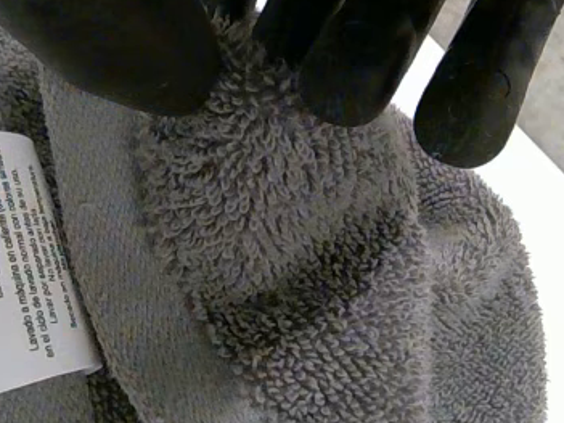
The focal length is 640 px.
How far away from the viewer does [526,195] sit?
49.5 cm

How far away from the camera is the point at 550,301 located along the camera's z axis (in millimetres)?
393

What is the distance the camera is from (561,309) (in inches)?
15.63

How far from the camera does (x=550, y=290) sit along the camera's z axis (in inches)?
15.99

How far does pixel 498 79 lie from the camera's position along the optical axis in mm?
109

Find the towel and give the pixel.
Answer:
[285, 266]
